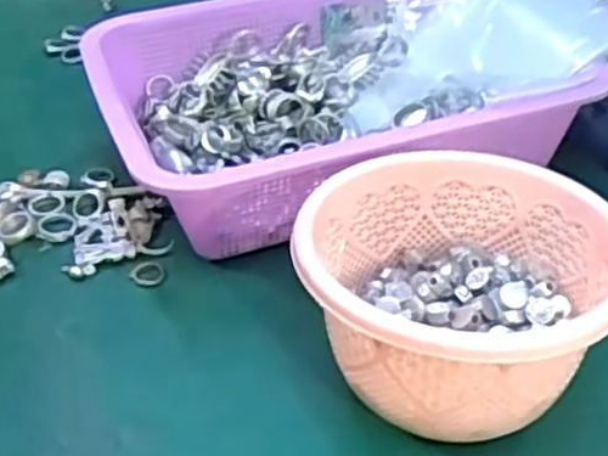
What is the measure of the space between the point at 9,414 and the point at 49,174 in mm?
189

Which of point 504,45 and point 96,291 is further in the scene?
point 504,45

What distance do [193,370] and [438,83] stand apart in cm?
25.4

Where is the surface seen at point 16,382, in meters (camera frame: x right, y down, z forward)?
(-0.146, 0.078, 0.418)

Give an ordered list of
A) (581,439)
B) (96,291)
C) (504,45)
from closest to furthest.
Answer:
(581,439) < (96,291) < (504,45)

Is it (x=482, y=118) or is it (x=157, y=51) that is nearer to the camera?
(x=482, y=118)

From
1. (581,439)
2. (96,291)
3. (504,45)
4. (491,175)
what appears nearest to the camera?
(581,439)

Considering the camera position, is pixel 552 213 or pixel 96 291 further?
pixel 96 291

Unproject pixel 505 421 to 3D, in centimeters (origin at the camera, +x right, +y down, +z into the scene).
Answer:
(8.8, 8.4, 35.7)

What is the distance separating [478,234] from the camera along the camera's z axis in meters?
0.440

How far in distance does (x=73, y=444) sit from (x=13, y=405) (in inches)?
1.63

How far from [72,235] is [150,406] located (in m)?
0.152

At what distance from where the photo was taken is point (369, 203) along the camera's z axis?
0.422 m

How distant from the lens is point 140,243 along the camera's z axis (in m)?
0.500

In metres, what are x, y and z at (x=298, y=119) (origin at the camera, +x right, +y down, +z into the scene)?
(-0.004, -0.075, 0.563)

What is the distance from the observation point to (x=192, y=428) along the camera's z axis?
39.4 centimetres

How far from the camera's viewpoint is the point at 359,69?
57.2 cm

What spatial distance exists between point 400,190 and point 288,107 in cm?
16.6

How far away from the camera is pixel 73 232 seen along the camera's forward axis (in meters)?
0.510

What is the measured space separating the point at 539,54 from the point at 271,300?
0.249 m

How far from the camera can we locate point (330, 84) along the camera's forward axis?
0.576 meters

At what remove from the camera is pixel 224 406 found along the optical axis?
1.318ft

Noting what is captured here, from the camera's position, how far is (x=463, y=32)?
581 millimetres
